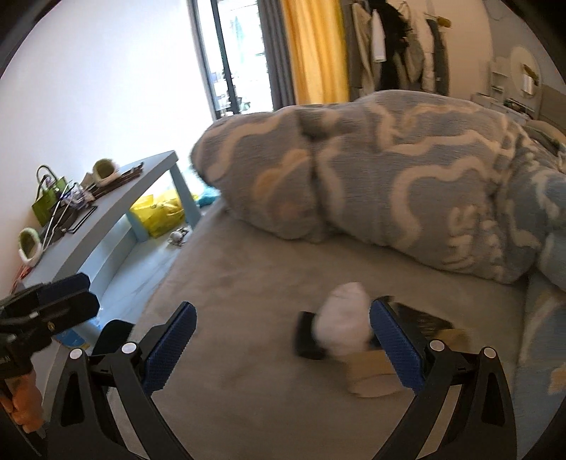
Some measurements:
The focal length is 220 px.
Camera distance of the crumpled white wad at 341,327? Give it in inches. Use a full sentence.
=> From the viewpoint of this photo, the crumpled white wad at 341,327 is 5.8 inches away.
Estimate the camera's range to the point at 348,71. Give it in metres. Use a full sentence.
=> The point at 348,71 sits 1.276 metres from the camera.
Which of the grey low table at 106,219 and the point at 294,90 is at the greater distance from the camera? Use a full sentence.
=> As for the grey low table at 106,219 and the point at 294,90, the farther away is the point at 294,90.
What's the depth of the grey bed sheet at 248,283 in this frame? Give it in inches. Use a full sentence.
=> The grey bed sheet at 248,283 lies at roughly 9.1 inches from the camera.
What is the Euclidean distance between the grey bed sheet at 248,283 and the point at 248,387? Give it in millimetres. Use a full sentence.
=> From the grey bed sheet at 248,283 to the point at 248,387 it is 114 millimetres.
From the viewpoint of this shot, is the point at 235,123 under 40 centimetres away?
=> Yes
